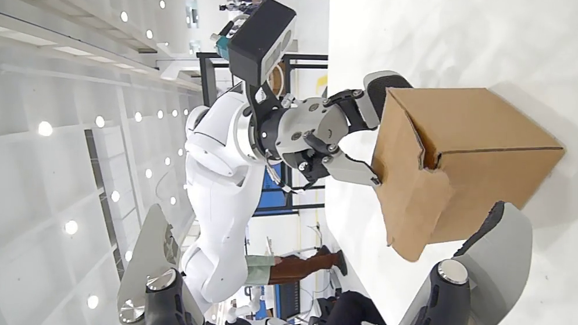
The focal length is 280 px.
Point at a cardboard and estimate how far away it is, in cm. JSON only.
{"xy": [453, 153], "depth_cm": 14.7}
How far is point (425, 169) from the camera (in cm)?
16.1
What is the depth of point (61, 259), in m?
3.43
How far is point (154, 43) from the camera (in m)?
4.78
